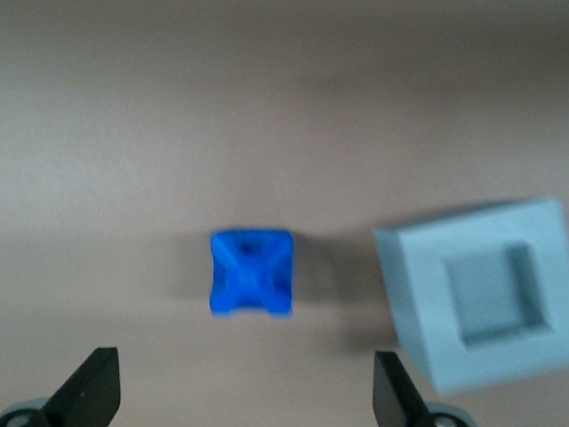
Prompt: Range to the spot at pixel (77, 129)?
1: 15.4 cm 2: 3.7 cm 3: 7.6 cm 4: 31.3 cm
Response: 4

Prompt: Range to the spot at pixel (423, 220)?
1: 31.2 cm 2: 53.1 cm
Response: 1

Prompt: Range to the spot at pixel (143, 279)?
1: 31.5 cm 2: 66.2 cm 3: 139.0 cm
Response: 1

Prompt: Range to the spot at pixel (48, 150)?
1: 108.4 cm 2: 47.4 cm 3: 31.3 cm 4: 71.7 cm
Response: 3

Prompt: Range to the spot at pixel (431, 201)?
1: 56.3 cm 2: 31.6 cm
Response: 2

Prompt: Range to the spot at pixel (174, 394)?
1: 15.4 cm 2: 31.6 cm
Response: 2

